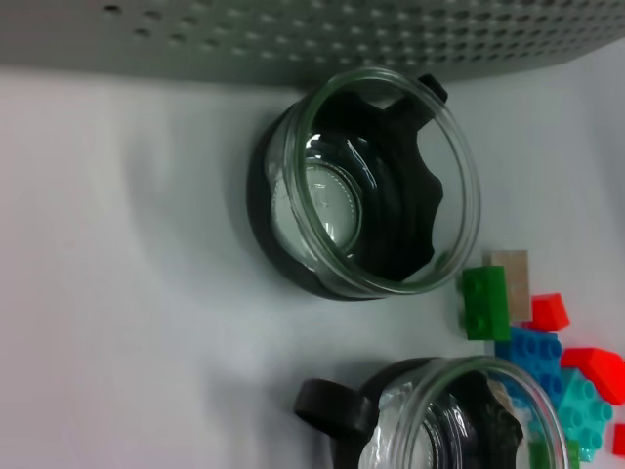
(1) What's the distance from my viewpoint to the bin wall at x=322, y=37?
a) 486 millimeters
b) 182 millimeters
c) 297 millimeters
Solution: b
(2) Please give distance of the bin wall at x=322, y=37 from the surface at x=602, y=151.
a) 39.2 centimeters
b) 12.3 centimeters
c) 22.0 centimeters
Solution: c
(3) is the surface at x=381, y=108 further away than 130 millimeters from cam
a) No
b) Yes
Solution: b
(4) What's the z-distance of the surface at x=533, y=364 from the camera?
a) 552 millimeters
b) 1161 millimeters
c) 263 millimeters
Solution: c
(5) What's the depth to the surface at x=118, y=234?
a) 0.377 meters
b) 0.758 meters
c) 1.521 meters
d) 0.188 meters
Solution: d
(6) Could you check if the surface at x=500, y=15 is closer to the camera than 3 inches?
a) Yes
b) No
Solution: b
